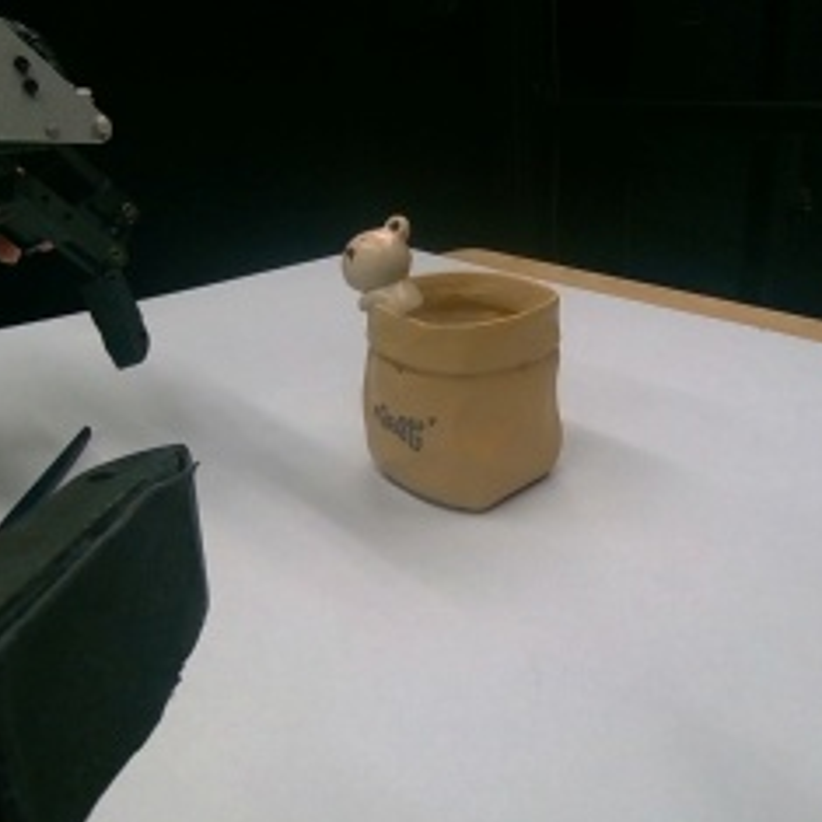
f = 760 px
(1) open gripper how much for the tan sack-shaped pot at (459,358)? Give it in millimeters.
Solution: 76 millimeters.
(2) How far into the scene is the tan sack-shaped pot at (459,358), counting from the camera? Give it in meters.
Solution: 0.273 meters.
